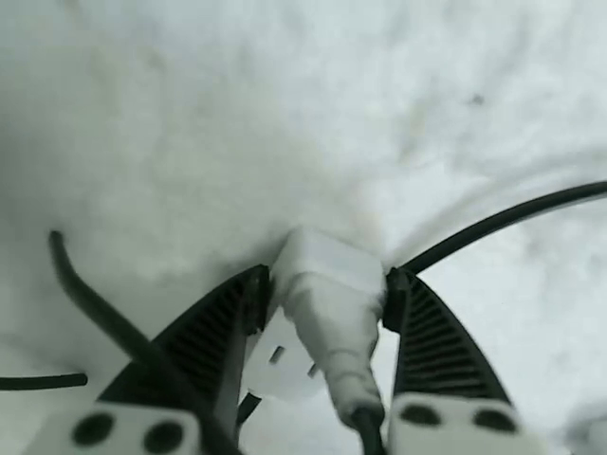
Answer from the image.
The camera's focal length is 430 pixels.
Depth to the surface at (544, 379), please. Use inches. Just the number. 7.1
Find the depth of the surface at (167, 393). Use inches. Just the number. 3.2
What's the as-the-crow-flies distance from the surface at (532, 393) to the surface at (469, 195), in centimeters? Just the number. 10.0
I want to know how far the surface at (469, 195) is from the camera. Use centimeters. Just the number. 14.6
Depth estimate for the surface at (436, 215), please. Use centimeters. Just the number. 14.8
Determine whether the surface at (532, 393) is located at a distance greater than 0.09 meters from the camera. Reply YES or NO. YES
